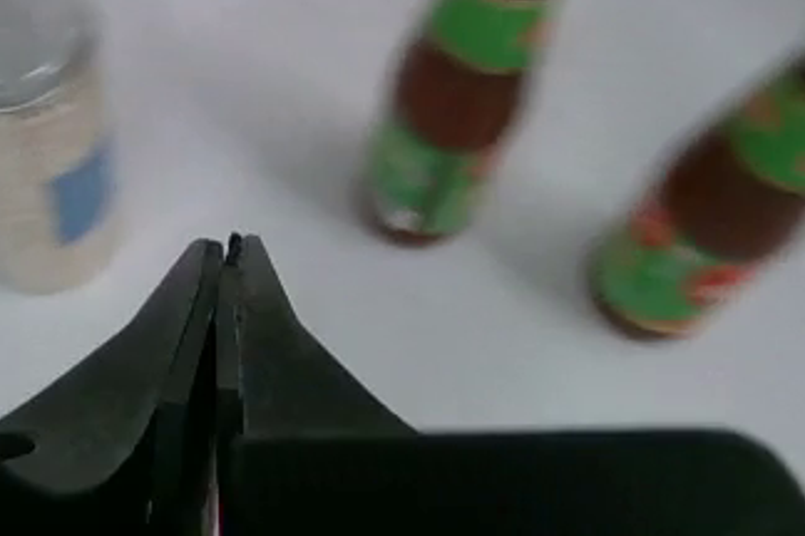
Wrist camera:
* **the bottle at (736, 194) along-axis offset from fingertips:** 4 in
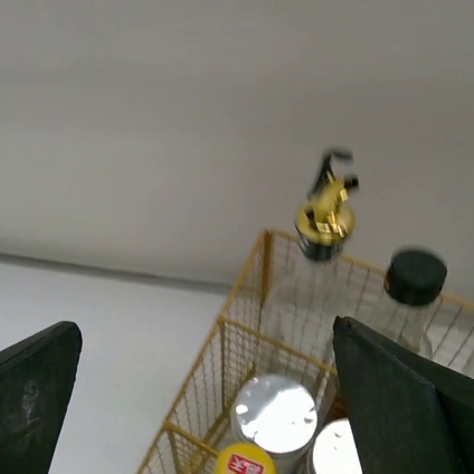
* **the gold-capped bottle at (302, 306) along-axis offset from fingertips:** 4 in
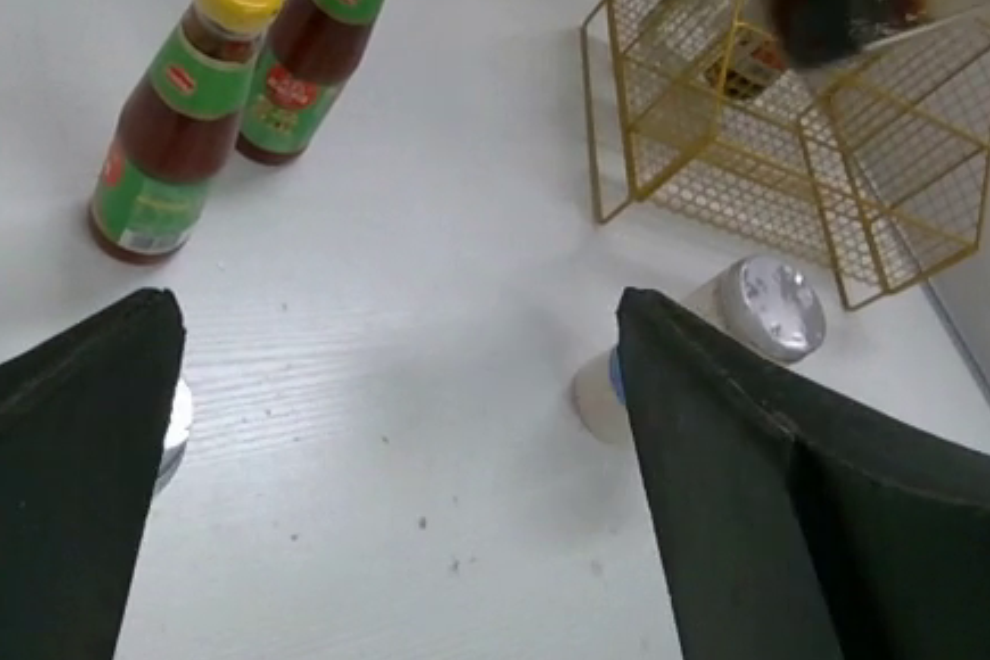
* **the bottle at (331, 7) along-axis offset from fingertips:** 11 in
